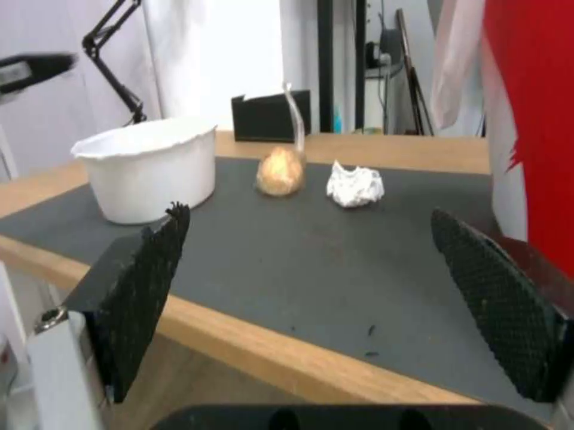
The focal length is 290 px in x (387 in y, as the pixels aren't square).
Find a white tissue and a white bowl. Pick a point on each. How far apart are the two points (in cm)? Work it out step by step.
White tissue: pixel (357, 187), depth: about 43.7 cm
White bowl: pixel (144, 166), depth: about 41.4 cm
Gap across the image: about 31.2 cm
Depth gap = 43.7 - 41.4 = 2.3 cm
Distance = sqrt(gap across the image^2 + depth gap^2) = sqrt(31.2^2 + 2.3^2) = 31.3 cm
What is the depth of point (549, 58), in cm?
16.7
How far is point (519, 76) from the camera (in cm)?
19.1
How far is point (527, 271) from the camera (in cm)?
8.1
